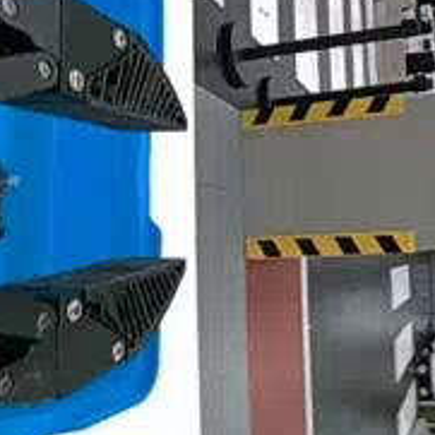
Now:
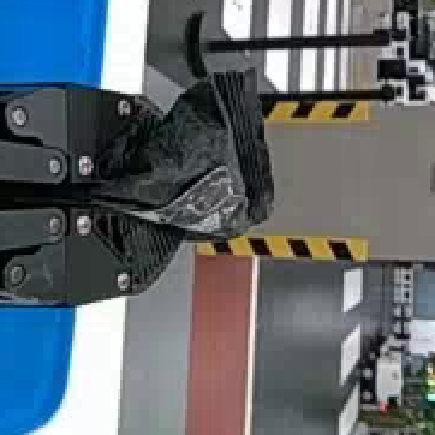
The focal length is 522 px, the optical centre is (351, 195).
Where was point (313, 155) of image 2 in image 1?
[352, 151]
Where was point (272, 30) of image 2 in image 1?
[299, 32]
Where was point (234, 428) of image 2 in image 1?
[296, 429]
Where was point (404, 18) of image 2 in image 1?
[428, 9]
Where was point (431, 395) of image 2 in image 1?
out of view
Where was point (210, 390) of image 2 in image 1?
[270, 392]
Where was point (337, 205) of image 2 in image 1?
[380, 199]
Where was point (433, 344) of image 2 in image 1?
out of view
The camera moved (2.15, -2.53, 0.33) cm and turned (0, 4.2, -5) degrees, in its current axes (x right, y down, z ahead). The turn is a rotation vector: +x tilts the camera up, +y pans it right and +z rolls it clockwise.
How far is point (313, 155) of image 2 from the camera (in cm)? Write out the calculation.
Same point in image 1: (352, 151)
Lens distortion: small
With the camera's turn undone = (352, 151) rotated by (0, -4.2, 5) degrees = (318, 149)
Shift in y = 149 - 155 = -6 px, too small to triangulate
Depth by eye ≈ 237.8 cm
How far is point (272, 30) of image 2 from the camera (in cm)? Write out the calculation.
Same point in image 1: (299, 32)
Lens distortion: small
With the camera's turn undone = (299, 32) rotated by (0, -4.2, 5) degrees = (275, 25)
Shift in y = 25 - 30 = -5 px, too small to triangulate
Depth by eye ≈ 353.0 cm
